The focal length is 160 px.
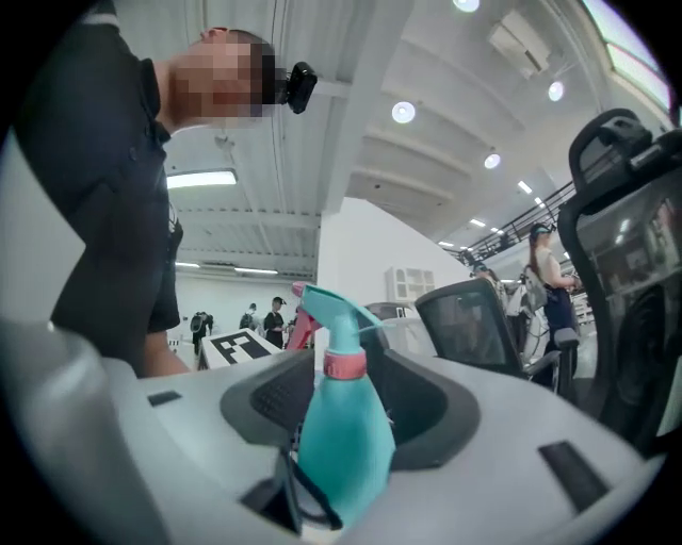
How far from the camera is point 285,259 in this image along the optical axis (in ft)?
13.182

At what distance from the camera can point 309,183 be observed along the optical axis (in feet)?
6.414

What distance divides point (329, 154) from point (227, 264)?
173.30 inches

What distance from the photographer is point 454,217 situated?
529.1 centimetres

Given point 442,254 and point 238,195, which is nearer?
point 238,195

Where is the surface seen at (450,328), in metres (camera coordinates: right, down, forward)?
(0.438, 0.247, 0.602)

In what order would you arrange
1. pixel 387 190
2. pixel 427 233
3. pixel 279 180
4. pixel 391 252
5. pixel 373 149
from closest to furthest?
pixel 279 180, pixel 391 252, pixel 373 149, pixel 387 190, pixel 427 233

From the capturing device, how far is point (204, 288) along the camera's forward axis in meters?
3.955

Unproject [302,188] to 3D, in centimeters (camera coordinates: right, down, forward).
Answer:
(-62.3, -112.2, 202.6)

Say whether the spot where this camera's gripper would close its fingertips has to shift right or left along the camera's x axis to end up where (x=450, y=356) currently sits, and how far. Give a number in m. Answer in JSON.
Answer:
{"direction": "right", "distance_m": 0.503}

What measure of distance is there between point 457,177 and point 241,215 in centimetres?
654.5

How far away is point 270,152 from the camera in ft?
4.809

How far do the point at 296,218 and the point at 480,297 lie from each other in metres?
2.633

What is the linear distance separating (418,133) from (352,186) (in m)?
2.618

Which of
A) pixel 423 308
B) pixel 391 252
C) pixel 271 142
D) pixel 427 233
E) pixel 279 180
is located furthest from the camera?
pixel 427 233

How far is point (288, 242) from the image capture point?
11.122 ft

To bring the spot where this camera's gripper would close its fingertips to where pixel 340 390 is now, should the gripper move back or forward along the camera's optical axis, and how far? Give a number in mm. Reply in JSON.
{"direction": "back", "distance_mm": 19}

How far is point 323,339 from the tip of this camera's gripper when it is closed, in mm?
1696

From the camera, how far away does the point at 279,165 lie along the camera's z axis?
64.72 inches

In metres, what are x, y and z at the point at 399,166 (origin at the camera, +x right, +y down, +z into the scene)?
(1.647, -3.351, 4.528)

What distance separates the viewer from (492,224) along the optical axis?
4379 millimetres

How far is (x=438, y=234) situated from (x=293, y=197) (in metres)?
5.914

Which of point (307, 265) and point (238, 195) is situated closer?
point (238, 195)

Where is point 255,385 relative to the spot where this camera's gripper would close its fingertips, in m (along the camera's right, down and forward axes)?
(-0.030, -0.007, -0.056)

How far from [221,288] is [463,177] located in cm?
883.3

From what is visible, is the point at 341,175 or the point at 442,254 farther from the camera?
the point at 442,254

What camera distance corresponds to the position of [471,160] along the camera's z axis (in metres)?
3.980
